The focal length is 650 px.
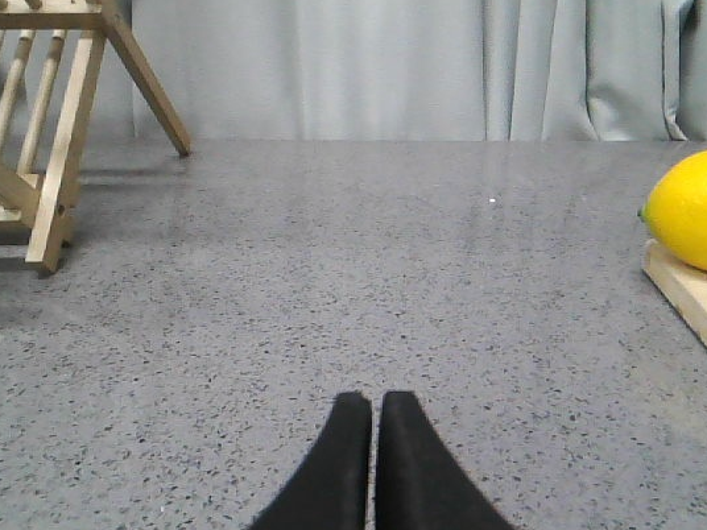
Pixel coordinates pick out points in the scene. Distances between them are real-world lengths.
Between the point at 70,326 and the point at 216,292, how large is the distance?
0.074m

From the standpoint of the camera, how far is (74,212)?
48.7 cm

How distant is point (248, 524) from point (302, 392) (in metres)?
0.071

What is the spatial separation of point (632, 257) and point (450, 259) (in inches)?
4.35

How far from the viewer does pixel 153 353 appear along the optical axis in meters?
0.306

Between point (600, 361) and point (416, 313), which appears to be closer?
point (600, 361)

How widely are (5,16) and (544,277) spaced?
38.0 centimetres

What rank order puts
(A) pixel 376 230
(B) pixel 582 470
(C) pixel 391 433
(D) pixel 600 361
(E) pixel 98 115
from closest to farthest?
(C) pixel 391 433, (B) pixel 582 470, (D) pixel 600 361, (A) pixel 376 230, (E) pixel 98 115

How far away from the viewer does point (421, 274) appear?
1.242 ft

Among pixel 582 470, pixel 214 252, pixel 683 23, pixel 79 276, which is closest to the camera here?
pixel 582 470

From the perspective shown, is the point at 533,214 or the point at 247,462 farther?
the point at 533,214

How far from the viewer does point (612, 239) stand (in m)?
0.421

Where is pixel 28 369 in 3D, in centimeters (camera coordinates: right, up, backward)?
(-14.4, -4.6, -29.7)

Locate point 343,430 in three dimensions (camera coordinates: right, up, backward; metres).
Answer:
(-0.001, -0.025, -0.098)

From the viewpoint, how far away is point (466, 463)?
0.234 metres

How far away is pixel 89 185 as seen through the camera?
0.552 metres

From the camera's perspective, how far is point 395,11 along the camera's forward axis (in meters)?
0.628

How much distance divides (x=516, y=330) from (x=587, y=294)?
6.0 centimetres

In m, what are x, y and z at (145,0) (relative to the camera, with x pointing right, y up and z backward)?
(-0.197, 0.251, -0.626)

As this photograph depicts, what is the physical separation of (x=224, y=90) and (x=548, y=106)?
332 millimetres

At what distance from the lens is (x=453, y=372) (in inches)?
11.23

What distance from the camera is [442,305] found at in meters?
0.343

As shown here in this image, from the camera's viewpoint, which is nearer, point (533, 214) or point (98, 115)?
point (533, 214)
